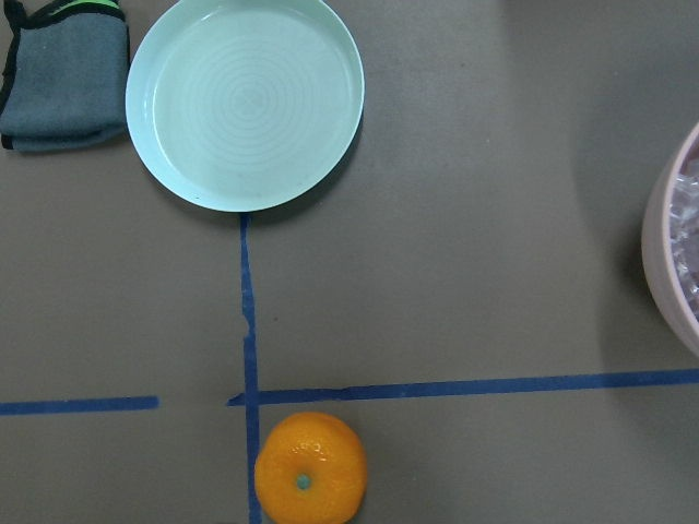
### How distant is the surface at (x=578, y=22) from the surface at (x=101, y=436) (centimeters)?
It's about 48.2 cm.

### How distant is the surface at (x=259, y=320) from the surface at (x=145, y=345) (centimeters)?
It's about 9.1 cm.

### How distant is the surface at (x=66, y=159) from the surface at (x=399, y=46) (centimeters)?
It's about 28.5 cm.

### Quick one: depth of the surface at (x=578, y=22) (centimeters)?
That's 38.5 cm.

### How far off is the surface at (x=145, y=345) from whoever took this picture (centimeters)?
Depth: 38.9 cm.

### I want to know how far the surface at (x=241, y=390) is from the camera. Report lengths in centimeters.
About 37.8 cm from the camera.

